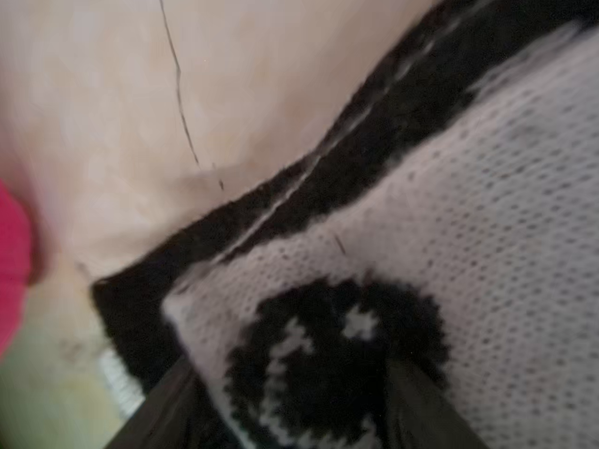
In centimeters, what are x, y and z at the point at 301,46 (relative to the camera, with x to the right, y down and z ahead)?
(0.1, -6.3, 11.5)

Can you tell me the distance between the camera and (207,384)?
0.103 m

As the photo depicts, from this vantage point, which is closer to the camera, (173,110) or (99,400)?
(173,110)

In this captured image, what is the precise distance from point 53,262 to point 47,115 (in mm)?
70

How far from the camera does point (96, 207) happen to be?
14.9 centimetres

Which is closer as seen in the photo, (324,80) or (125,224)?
(324,80)

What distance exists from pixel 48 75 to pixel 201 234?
0.118 meters

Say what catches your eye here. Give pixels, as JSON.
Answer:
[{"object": "knit", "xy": [567, 216]}]

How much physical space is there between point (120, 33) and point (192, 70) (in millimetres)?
42

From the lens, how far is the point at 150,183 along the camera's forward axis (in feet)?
0.457

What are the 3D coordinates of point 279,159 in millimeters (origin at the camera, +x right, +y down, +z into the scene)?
(-8, -24, 123)

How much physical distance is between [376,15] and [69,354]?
0.204 meters

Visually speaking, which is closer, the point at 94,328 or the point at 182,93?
the point at 182,93

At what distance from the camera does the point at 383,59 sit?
100mm

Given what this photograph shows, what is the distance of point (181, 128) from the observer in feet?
0.434

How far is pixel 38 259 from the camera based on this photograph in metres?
0.162

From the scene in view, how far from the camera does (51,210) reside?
0.156m

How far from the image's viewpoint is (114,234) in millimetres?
147
